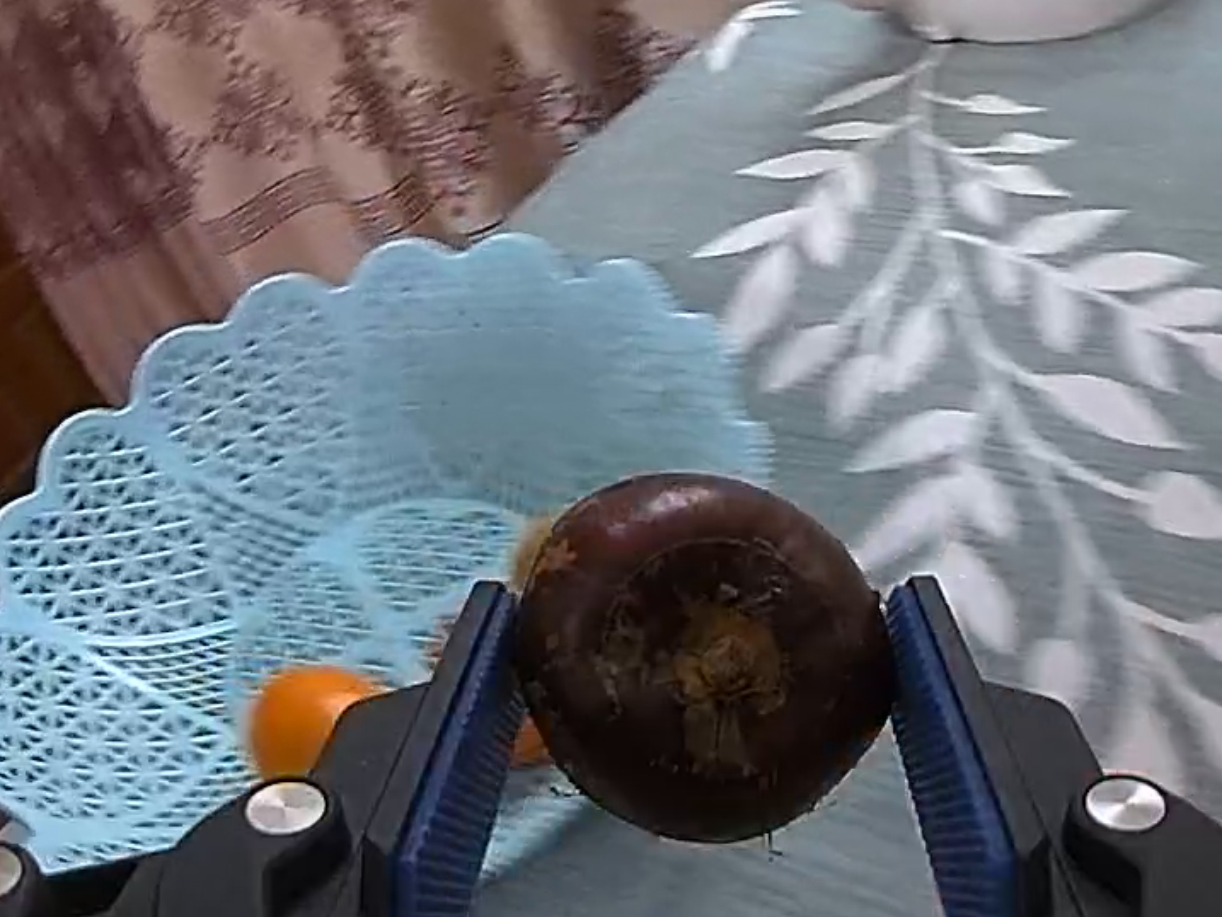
> the dark round fruit at pixel (703, 657) how wide
Options: 24 millimetres | 40 millimetres
40 millimetres
> what depth is the blue basket at pixel (239, 563) at
Options: 294 millimetres | 174 millimetres
294 millimetres
> Estimate how far from the lens the dark round fruit at pixel (703, 657) is.
Options: 53 millimetres | 214 millimetres | 107 millimetres | 26 millimetres
107 millimetres
